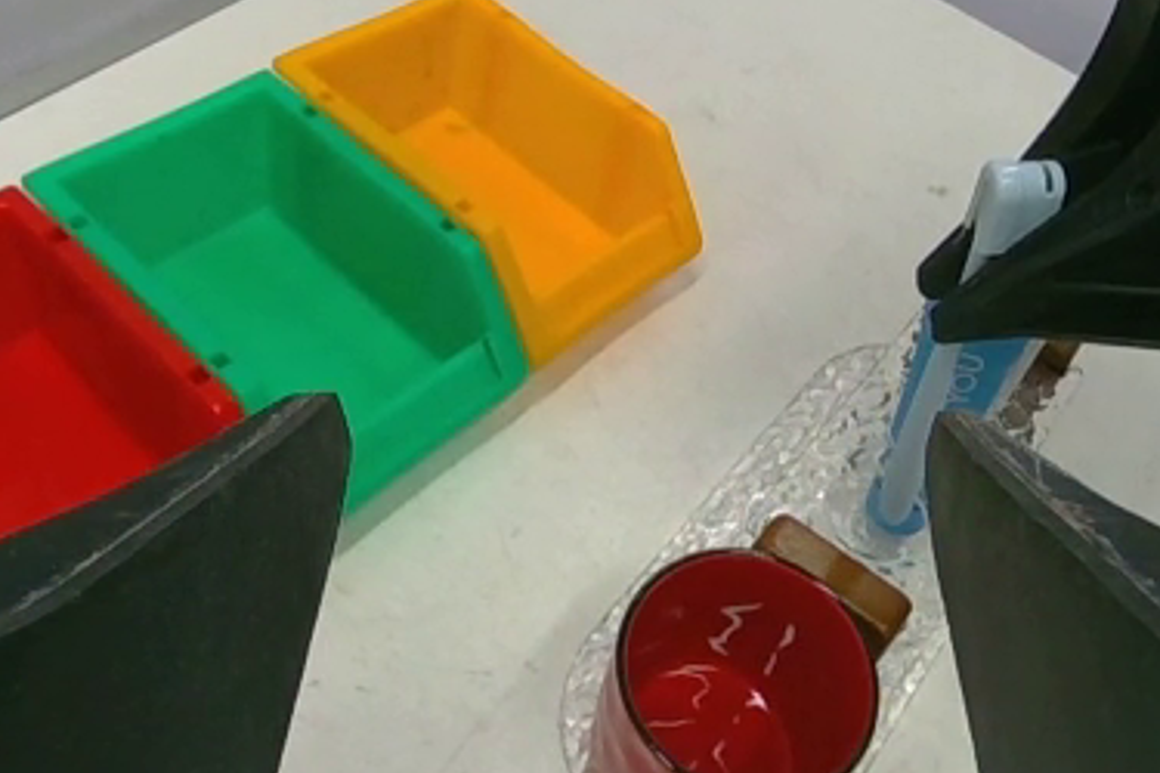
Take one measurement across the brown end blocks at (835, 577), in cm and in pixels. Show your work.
Real span ≈ 5.9 cm
Edges: (773, 520), (898, 635)
Span in the image = √((898 - 773)² + (635 - 520)²) = 170 px
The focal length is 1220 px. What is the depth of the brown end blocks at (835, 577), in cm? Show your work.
Depth = focal length × real span / span in the image = 1220 × 5.9 / 170 = 42.3 cm
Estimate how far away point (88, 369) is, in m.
0.49
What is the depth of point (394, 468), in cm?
48.6
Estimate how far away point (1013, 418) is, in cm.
51.9
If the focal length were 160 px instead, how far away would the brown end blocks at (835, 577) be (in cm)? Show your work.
Depth = focal length × real span / span in the image = 160 × 5.9 / 170 = 5.6 cm
